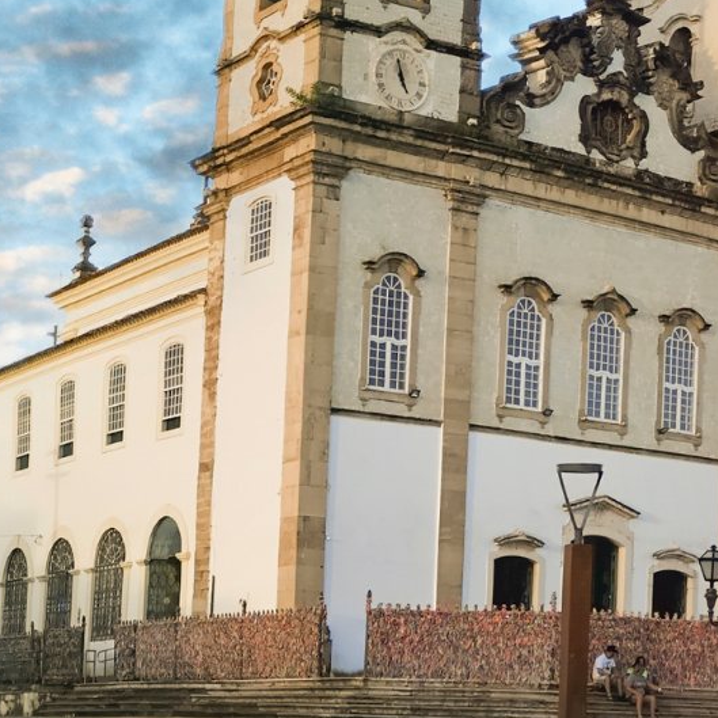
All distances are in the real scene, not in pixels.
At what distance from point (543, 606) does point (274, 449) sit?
20.0 ft

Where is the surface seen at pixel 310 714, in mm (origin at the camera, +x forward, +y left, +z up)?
(34995, 788, -5725)

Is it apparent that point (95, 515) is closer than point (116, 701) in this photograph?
No

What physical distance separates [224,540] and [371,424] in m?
3.90

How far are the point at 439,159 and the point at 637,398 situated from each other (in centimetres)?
692

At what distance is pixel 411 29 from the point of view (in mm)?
41677

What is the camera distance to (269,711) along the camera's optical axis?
3596 centimetres

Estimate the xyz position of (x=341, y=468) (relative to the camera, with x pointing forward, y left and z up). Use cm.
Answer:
(3974, 32, -201)

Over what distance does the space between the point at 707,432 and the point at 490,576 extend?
7083mm

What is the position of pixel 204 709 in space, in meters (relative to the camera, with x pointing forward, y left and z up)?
(37.19, 2.65, -6.00)

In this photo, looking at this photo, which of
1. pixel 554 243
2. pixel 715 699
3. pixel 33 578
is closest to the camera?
pixel 715 699

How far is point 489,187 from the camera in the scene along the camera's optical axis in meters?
42.6

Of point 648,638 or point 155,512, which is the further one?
point 155,512

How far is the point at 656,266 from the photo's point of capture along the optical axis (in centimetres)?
4563

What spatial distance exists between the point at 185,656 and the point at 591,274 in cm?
1139

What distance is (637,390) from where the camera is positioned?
4474 cm

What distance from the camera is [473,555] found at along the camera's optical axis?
41.3 metres

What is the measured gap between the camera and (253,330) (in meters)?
41.6

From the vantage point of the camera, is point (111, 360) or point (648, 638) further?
point (111, 360)

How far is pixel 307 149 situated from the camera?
40261 millimetres

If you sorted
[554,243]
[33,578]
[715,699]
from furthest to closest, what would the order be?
[33,578] > [554,243] > [715,699]

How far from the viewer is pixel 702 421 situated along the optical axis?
45842 millimetres

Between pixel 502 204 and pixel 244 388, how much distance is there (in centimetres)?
637
